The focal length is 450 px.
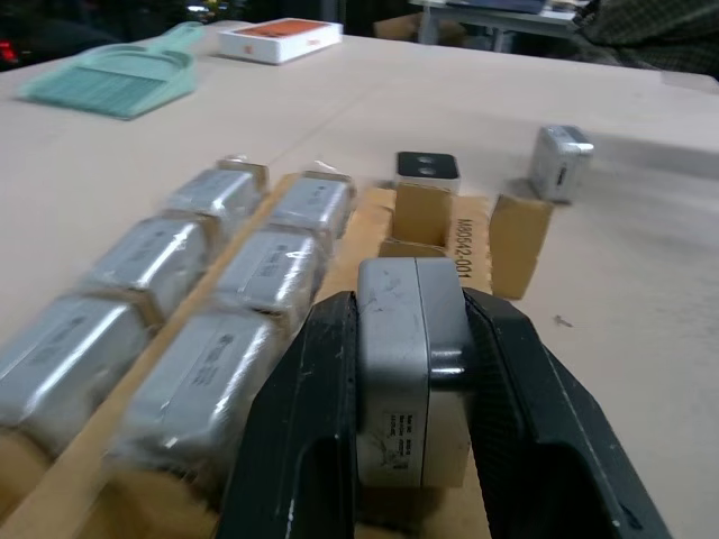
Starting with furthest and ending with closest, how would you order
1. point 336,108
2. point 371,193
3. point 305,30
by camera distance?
point 305,30 → point 336,108 → point 371,193

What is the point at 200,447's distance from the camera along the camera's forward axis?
0.328ft

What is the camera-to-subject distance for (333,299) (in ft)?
0.288

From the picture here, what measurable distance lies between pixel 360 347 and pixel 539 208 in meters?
0.145

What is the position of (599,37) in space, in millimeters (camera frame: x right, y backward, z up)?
(155, -286, 153)

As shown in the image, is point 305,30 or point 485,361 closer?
point 485,361

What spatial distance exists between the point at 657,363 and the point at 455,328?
150mm

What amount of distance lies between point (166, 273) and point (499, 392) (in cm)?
13.4

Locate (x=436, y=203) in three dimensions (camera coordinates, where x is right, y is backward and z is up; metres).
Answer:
(0.036, -0.210, 0.032)

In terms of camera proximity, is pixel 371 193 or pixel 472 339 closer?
pixel 472 339

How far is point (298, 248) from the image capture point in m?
0.169

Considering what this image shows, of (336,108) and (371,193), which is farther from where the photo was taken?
(336,108)

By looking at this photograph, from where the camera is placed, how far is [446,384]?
0.074 metres

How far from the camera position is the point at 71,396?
0.391ft

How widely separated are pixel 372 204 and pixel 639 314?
0.445 ft

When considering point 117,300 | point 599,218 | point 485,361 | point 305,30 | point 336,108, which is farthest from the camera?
point 305,30

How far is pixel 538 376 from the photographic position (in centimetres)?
6.5

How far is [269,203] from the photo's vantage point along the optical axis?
0.210 meters

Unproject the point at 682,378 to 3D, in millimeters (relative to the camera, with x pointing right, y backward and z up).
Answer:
(129, -178, -43)

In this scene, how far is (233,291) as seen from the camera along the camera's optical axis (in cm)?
14.9

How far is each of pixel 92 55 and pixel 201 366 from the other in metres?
0.490

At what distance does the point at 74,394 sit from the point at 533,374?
11.9cm

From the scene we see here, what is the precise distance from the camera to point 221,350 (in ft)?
0.406
